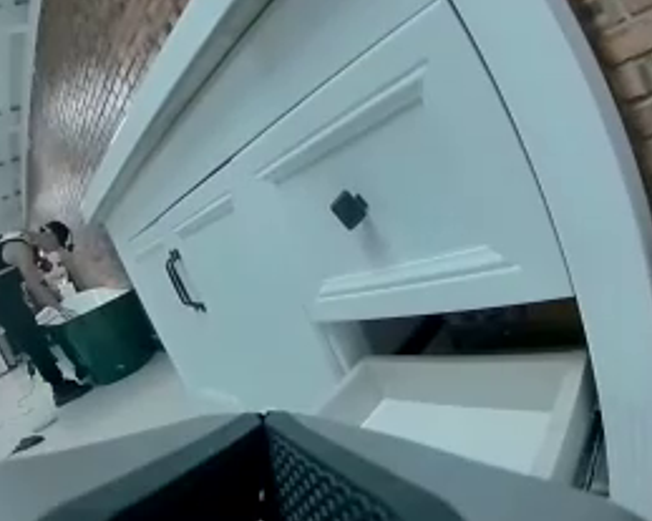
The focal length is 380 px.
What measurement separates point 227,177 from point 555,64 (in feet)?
1.190

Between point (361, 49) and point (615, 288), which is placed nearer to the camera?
point (615, 288)

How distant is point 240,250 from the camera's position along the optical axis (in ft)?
1.660

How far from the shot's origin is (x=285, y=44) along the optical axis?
1.019 ft

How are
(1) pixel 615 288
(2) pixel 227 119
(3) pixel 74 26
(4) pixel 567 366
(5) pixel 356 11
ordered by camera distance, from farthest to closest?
(3) pixel 74 26 → (2) pixel 227 119 → (4) pixel 567 366 → (5) pixel 356 11 → (1) pixel 615 288

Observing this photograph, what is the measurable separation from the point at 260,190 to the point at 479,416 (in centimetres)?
33.9

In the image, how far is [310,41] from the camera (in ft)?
0.962

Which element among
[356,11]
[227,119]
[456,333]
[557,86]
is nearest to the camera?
[557,86]

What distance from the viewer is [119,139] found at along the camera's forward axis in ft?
1.727

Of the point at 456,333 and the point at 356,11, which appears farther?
the point at 456,333

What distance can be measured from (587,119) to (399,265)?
7.63 inches

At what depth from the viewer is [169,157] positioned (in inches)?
20.65

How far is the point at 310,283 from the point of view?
43.7 centimetres

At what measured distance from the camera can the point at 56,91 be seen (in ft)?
6.841

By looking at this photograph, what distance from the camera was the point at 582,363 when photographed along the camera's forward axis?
294mm

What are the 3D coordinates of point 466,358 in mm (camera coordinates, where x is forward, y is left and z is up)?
(392, -148, -103)

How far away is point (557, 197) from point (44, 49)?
10.094 ft

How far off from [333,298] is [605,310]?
0.256 metres

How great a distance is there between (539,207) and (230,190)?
0.344m

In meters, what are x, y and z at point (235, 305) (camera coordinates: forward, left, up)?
(0.583, 0.141, -0.073)

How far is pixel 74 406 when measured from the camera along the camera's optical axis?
2.107 metres

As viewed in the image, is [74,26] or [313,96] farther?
[74,26]

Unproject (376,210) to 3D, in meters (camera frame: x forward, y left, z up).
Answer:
(0.336, -0.045, 0.044)
